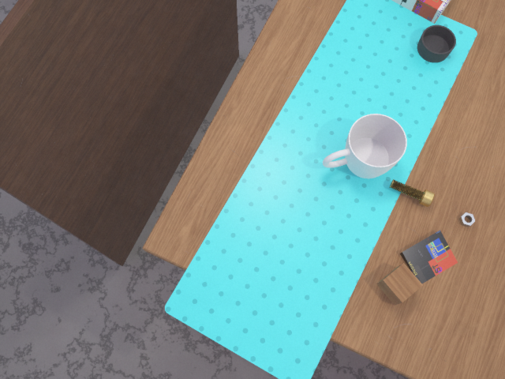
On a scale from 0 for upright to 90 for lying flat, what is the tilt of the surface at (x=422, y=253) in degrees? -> 76
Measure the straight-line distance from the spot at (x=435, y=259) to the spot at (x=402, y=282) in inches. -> 3.3
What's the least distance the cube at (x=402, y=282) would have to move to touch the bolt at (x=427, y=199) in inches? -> 4.3
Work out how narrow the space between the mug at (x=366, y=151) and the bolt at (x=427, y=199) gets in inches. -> 0.6
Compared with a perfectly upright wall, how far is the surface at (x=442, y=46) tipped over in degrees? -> 90
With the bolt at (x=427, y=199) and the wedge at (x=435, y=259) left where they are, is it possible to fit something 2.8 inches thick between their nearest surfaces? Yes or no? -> no
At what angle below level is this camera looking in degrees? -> 72
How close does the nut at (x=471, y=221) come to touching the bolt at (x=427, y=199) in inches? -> 2.1
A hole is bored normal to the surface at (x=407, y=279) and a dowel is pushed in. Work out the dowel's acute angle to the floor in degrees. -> 90
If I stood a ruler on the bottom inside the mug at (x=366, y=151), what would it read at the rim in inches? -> 2.8
